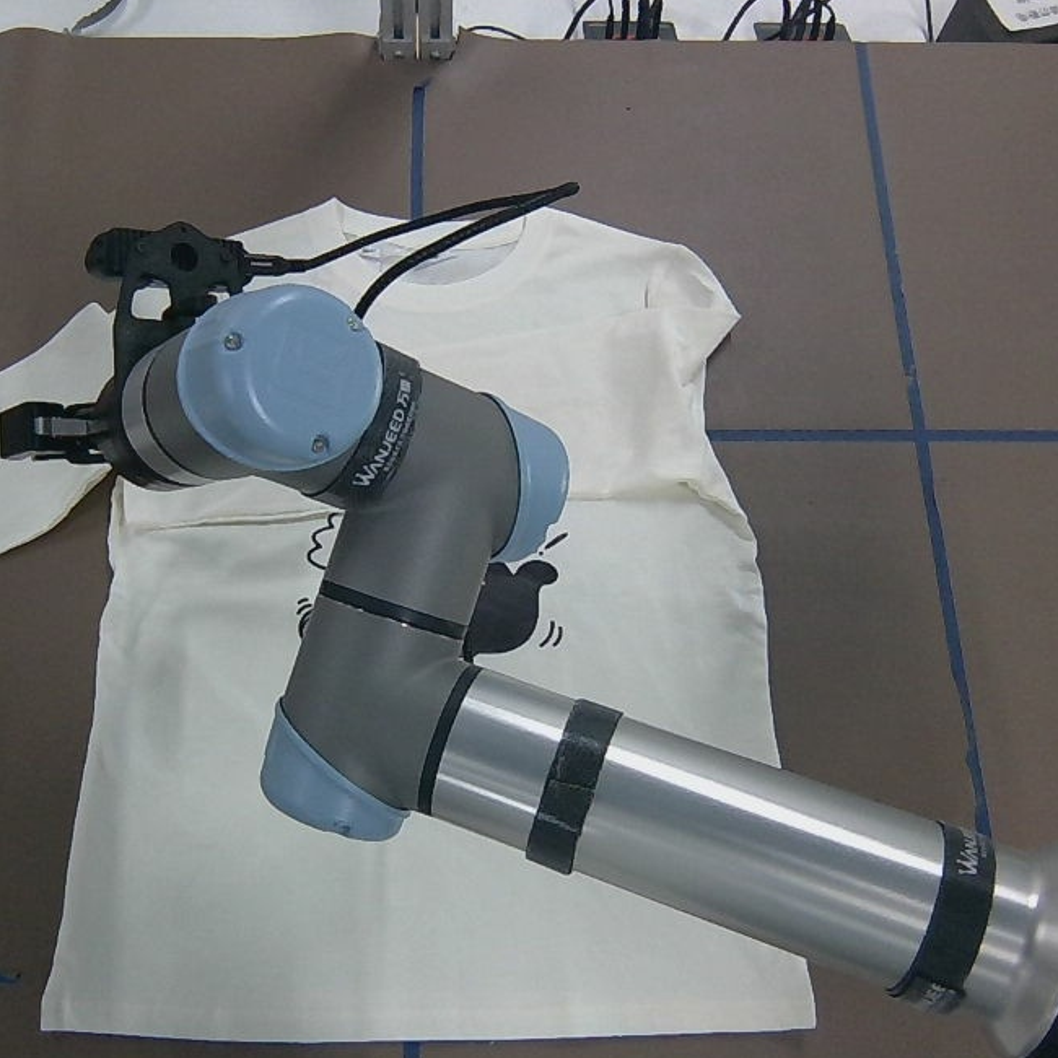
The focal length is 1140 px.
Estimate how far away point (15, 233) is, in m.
0.963
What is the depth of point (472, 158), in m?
0.994
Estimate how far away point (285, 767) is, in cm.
53.2
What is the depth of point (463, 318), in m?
0.937
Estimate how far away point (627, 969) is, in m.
0.758
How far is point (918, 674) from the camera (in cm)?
83.1
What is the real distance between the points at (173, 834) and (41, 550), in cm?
24.0
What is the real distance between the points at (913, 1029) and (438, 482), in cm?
51.1
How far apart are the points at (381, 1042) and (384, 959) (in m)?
0.051
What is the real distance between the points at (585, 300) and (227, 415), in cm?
54.5
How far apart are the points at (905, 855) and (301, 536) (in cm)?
51.2
